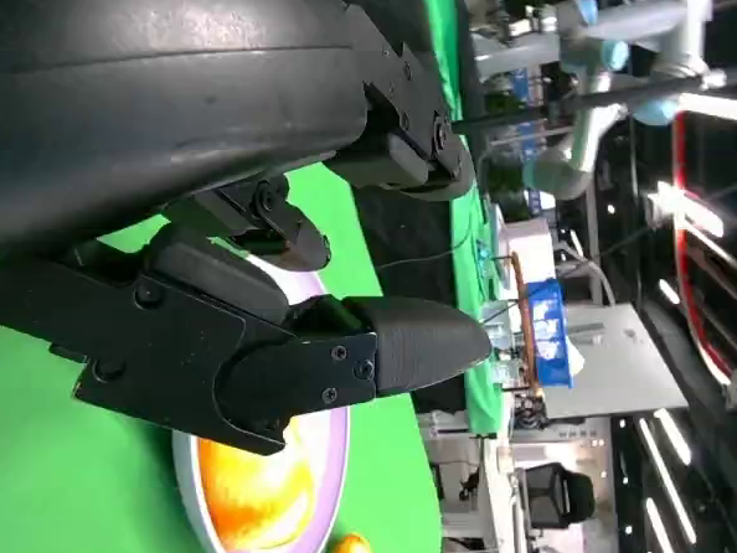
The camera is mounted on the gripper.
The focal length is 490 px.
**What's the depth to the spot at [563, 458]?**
roughly 5.19m

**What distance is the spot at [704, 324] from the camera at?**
roughly 5.28m

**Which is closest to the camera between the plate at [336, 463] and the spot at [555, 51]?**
the plate at [336, 463]

